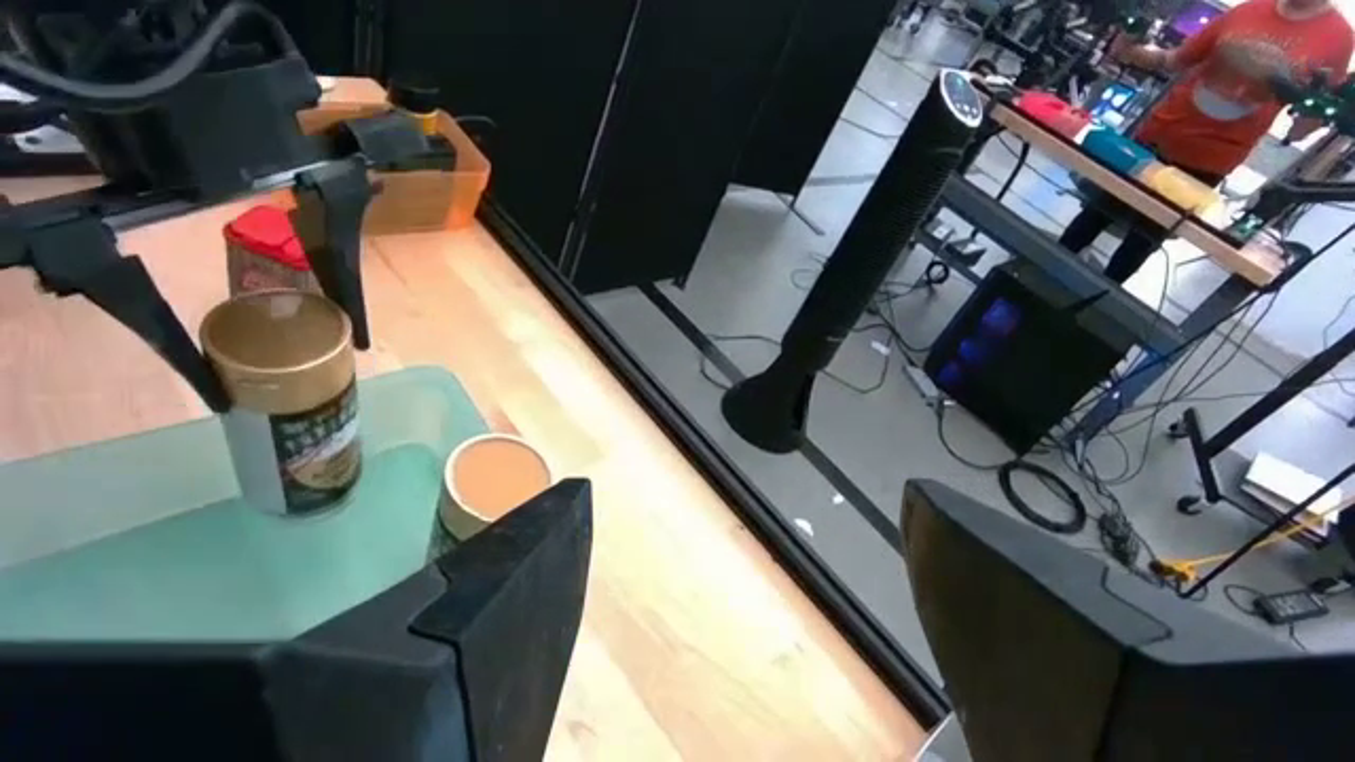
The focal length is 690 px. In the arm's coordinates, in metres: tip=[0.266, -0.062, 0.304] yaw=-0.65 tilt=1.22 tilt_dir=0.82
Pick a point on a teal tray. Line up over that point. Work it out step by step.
Teal tray: pixel (128, 509)
Spot straight below the gripper: below the picture
Gap right in the picture ≈ -0.240 m
Gap up in the picture ≈ 0.158 m
Picture right, in the arm's axes = (cos(yaw), sin(yaw)) = (cos(-0.65), sin(-0.65)) = (0.796, -0.605)
Picture up, in the arm's axes = (-sin(yaw), cos(yaw)) = (0.605, 0.796)
Move = gap right * picture right + gap up * picture up = -0.240 * (0.796, -0.605) + 0.158 * (0.605, 0.796) = (-0.095, 0.271) m
Goal = tip + move = (0.266, -0.062) + (-0.095, 0.271) = (0.171, 0.209) m
Length of the move = sqrt((-0.095)^2 + 0.271^2) = 0.287 m
Lined up before moving (within 0.02 m)? 0.287 >= 0.02, so no
